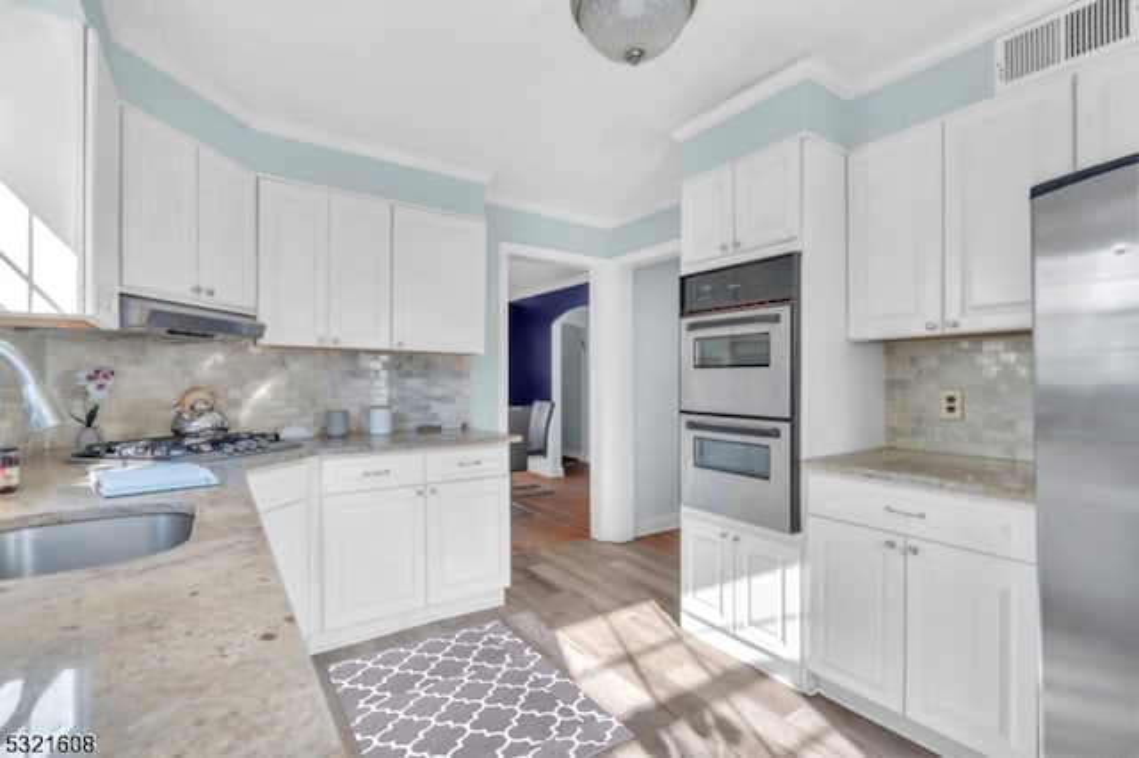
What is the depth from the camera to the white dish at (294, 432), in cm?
275.4
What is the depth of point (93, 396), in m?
2.279
